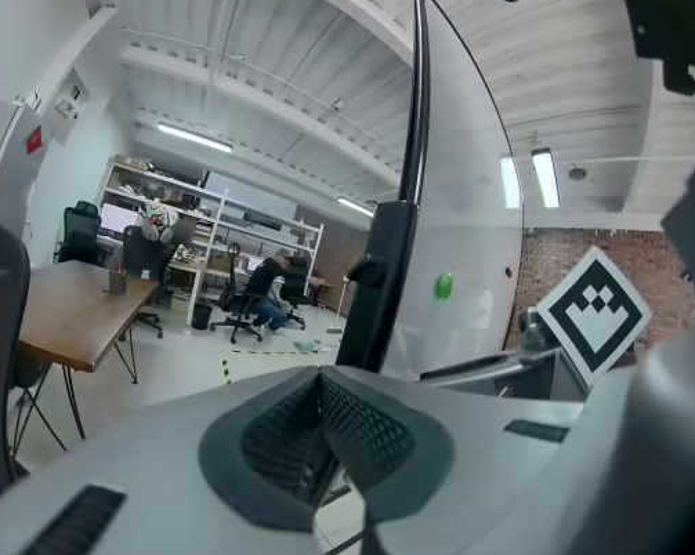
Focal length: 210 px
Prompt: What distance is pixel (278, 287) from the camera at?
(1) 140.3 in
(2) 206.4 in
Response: (1)

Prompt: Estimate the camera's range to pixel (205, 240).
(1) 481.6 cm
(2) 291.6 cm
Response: (2)

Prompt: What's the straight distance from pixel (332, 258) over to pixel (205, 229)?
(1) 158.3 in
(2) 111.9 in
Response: (2)

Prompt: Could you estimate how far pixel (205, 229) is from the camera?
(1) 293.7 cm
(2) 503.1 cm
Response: (1)

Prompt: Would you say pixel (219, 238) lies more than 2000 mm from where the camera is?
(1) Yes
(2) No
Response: (1)

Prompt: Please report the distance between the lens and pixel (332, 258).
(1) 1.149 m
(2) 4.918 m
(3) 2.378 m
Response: (2)

